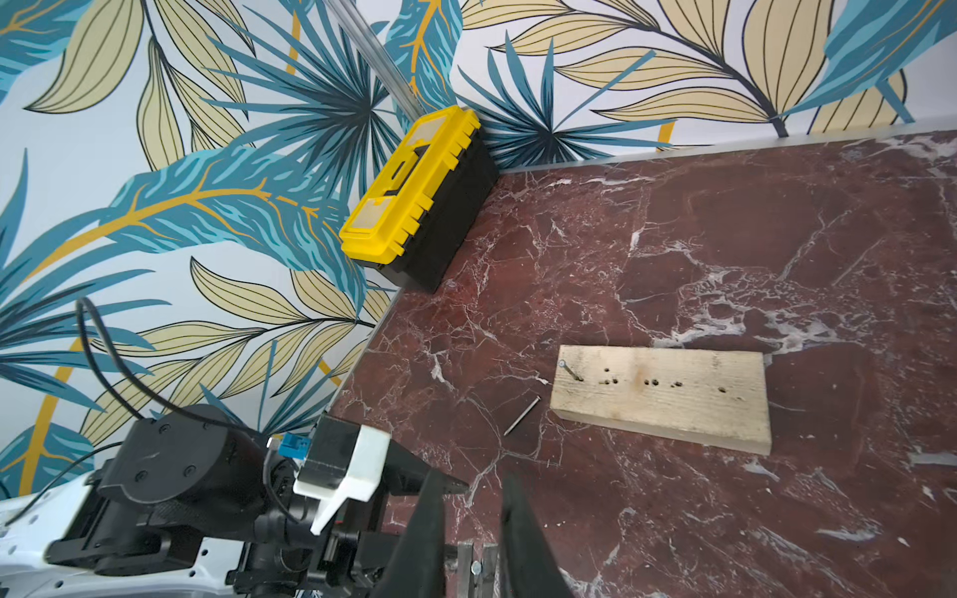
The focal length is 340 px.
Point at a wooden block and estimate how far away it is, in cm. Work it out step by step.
Location: (693, 395)
Edge pixels: (658, 435), (673, 349)
Apparent size = sqrt((673 - 658)^2 + (435 - 349)^2) = 87 px
True size ≈ 8.6 cm
Distance = focal length * true size / apparent size = 340 * 8.6 / 87 = 33.6 cm
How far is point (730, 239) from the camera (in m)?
0.430
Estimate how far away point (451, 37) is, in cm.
62.6
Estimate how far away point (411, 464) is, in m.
0.275
